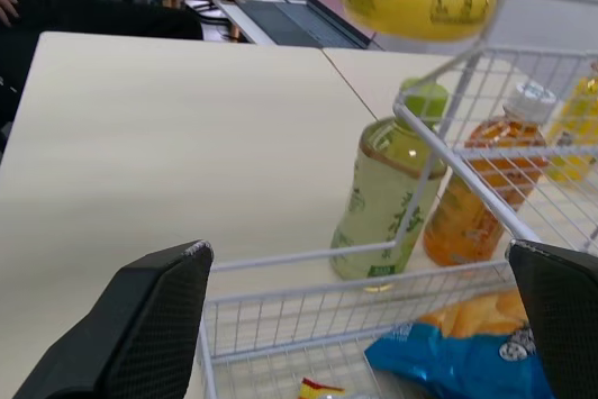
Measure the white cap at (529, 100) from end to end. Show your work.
Real span ≈ 2.9 cm
Edge pixels: (511, 91), (550, 112)
Apparent span = √((550 − 511)² + (112 − 91)²) = 44 px
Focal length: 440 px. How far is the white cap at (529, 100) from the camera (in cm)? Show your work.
Depth = focal length × real span / apparent span = 440 × 2.9 / 44 = 29.0 cm
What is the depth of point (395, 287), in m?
0.355
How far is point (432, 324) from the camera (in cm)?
24.4
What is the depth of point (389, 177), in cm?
27.9
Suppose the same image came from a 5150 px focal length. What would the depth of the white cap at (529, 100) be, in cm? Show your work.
Depth = focal length × real span / apparent span = 5150 × 2.9 / 44 = 339.4 cm
